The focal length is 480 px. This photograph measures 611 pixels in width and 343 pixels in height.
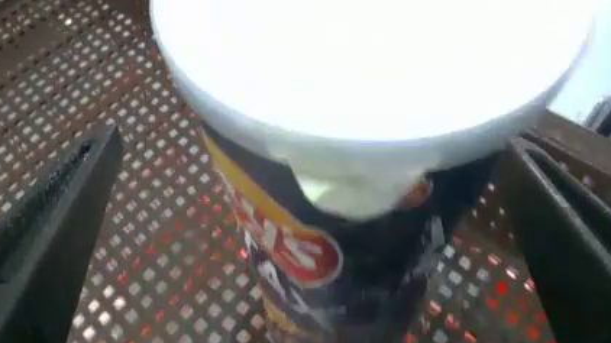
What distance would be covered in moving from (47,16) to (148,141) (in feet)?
0.54

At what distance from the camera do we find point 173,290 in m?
0.27

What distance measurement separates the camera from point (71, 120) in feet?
1.07

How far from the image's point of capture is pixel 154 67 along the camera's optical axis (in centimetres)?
34.7

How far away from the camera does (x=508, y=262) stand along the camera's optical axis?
273 mm

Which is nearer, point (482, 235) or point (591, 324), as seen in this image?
point (591, 324)

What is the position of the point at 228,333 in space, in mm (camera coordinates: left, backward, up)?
(42, -255, -87)

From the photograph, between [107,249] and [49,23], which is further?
[49,23]

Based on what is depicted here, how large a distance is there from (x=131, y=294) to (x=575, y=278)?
23.5 centimetres

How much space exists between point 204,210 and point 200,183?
2.0 cm

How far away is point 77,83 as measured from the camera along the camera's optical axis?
34.4 centimetres

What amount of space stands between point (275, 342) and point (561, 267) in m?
0.16

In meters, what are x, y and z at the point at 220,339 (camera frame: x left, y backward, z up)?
(0.046, -0.254, -0.090)

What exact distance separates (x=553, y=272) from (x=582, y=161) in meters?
0.14

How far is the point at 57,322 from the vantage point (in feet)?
0.28

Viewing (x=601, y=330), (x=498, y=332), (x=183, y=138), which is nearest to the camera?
(x=601, y=330)

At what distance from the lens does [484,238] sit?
0.925 ft

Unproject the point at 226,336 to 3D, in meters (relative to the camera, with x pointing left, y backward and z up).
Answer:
(0.043, -0.254, -0.089)

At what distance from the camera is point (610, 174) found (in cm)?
22.0

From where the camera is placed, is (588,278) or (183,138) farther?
(183,138)

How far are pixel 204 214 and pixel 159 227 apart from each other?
0.03m

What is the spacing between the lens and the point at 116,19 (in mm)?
374

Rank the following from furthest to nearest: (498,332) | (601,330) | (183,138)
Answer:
(183,138), (498,332), (601,330)
